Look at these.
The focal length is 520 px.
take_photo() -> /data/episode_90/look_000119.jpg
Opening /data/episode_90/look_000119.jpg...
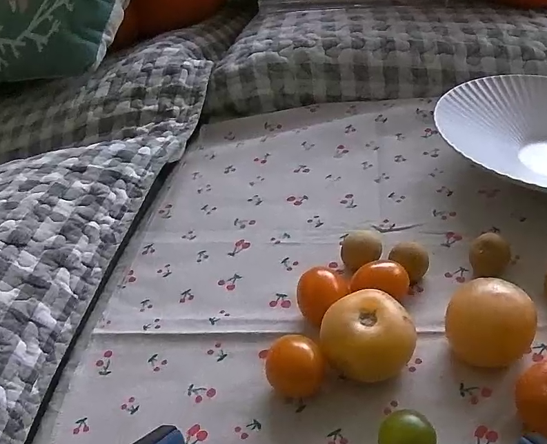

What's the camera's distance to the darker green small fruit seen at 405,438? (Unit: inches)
around 8.5 in
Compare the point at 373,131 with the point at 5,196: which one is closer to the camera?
the point at 5,196
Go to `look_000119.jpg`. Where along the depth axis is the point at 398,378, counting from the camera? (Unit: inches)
around 10.5 in
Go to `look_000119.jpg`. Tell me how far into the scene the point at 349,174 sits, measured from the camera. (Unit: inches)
around 17.2 in
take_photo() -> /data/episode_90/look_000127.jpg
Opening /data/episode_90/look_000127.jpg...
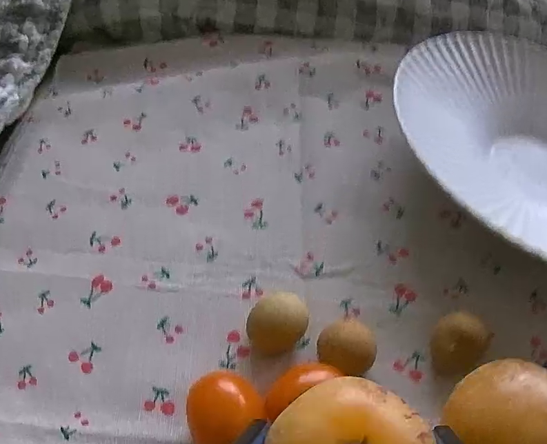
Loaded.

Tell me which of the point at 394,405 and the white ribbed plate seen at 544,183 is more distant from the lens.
the white ribbed plate seen at 544,183
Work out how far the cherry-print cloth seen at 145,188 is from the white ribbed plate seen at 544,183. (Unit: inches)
around 9.7 in
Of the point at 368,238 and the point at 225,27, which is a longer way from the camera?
the point at 225,27
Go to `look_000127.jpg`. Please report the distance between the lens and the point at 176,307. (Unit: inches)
around 9.6 in
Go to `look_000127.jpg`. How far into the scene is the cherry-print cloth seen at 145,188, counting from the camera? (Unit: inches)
around 11.4 in
